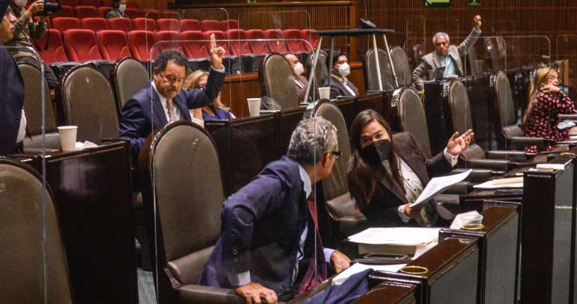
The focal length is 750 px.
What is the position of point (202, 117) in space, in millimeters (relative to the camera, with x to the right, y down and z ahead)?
(-258, -105, 2252)

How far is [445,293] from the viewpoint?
1.47m

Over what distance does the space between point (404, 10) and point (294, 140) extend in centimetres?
1022

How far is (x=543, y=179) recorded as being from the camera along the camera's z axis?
7.96ft

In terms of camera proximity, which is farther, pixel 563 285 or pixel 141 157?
pixel 563 285

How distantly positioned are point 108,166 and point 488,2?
1027 cm

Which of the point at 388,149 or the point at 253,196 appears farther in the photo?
the point at 388,149

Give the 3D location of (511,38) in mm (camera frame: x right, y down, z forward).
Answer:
(2459, -1256, 8174)

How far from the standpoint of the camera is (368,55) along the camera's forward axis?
5.73 m

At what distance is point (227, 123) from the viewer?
7.81ft

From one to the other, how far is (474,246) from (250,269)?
598mm

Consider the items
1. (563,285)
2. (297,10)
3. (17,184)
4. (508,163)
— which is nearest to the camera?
(17,184)

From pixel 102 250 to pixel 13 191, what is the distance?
2.47ft

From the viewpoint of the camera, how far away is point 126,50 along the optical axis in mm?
7108

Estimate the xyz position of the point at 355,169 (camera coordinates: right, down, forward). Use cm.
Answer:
(25, 6, 283)

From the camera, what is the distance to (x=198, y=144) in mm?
2125

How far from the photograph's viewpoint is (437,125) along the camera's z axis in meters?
4.32

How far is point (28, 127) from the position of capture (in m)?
2.18

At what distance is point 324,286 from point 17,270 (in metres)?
0.66

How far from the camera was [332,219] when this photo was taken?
2547 mm

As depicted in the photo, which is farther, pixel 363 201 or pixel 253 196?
pixel 363 201

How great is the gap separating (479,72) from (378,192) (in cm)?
458

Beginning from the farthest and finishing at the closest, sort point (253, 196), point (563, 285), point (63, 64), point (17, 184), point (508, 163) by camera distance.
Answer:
point (63, 64) > point (508, 163) > point (563, 285) > point (253, 196) > point (17, 184)
